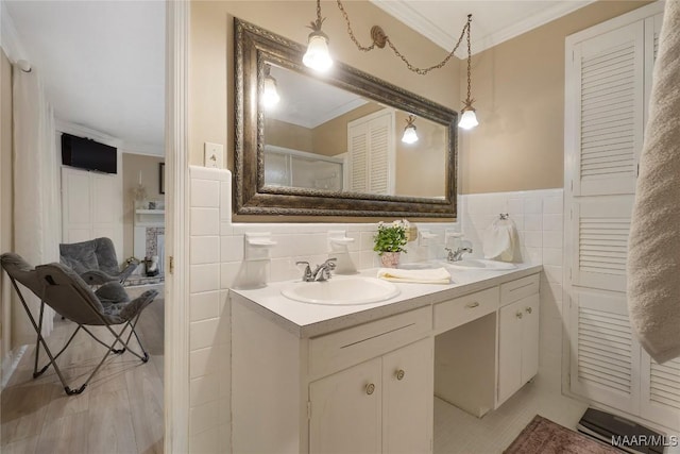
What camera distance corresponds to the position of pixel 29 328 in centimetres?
234

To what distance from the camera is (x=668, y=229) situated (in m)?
0.32

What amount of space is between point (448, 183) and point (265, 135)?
1.49m

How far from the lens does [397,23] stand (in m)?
1.91

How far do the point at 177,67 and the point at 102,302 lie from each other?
2.22 metres

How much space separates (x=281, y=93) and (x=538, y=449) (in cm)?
215

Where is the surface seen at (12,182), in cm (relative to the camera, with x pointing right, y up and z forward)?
(-251, 34, 225)

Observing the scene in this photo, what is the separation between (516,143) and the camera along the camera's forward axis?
2088mm

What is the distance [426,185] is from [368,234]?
70 centimetres

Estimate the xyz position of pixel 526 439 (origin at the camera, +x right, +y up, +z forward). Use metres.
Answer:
(0.96, -1.10, 1.52)

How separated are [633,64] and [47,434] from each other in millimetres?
3758

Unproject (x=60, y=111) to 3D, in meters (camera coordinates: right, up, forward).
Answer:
(-3.59, 1.48, 3.78)

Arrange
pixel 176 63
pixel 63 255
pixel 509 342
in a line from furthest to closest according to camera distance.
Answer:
pixel 63 255
pixel 509 342
pixel 176 63

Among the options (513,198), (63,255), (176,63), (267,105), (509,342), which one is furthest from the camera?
(63,255)

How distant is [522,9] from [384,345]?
2.27m

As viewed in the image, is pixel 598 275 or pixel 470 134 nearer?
pixel 598 275

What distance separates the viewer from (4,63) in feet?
7.06

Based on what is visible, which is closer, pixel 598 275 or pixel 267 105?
pixel 267 105

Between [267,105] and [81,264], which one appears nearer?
[267,105]

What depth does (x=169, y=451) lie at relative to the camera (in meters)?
1.18

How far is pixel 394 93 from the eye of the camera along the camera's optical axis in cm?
188

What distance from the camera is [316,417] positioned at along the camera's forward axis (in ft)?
2.88

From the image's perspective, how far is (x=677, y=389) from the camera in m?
1.53
